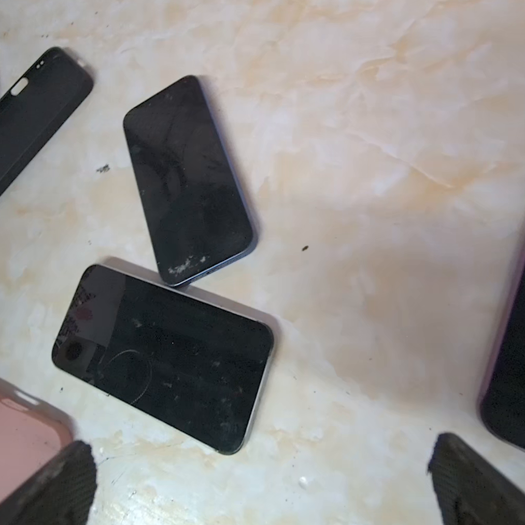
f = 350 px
Would panning the wrist camera slightly right bring the crosswise dark phone at (156,346) nearer the image centre?
=> No.
Would a person facing the camera need to reach to their right to get the crosswise dark phone at (156,346)?
=> Yes.
